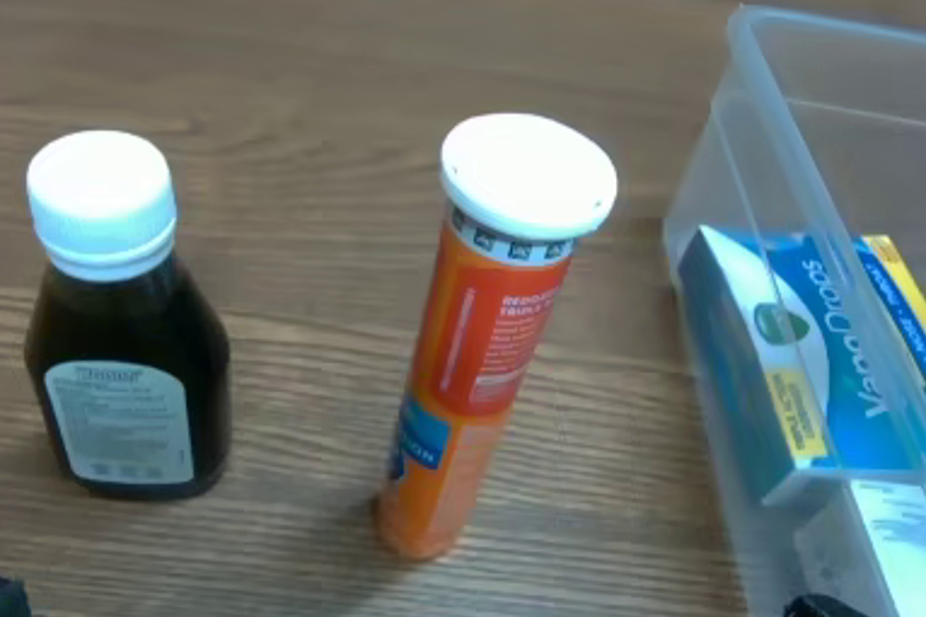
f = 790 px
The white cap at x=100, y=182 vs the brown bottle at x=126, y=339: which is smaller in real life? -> white cap
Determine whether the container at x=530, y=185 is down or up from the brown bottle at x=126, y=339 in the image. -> up
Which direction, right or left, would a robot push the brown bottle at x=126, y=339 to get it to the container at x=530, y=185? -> right
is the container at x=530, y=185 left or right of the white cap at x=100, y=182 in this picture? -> right
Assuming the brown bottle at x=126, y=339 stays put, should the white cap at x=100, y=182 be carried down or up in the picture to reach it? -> down
